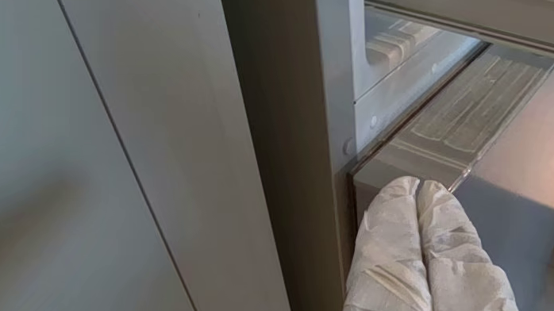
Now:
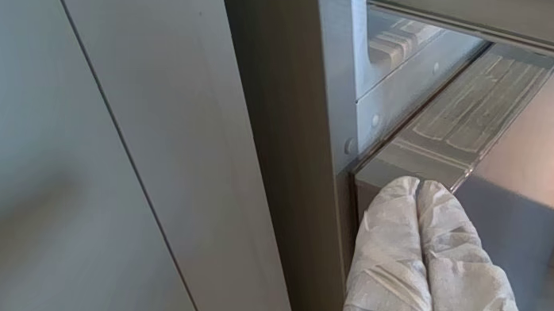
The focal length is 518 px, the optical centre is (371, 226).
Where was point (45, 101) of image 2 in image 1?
[44, 103]
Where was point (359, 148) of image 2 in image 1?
[357, 149]
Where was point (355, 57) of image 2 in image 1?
[352, 58]
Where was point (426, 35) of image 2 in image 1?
[424, 36]
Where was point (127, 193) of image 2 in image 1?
[126, 194]
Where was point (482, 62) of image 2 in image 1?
[480, 62]
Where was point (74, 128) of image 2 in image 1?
[72, 131]
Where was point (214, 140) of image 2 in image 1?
[213, 141]
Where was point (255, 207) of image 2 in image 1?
[254, 208]
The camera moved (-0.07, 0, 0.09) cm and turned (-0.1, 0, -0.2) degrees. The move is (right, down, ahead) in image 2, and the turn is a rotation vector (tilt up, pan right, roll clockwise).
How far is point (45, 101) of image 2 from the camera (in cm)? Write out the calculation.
Same point in image 1: (44, 103)
Lens distortion: small
With the camera's turn undone = (44, 103) rotated by (0.1, 0, 0.2) degrees = (44, 101)
Disparity in x = 44 - 45 = -1 px, too small to triangulate
Depth ≈ 15.5 cm
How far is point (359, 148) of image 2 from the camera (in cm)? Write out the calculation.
Same point in image 1: (357, 149)
Lens distortion: small
With the camera's turn undone = (357, 149) rotated by (0.1, 0, 0.2) degrees = (357, 148)
Disparity in x = 357 - 359 = -2 px, too small to triangulate
Depth ≈ 30.5 cm
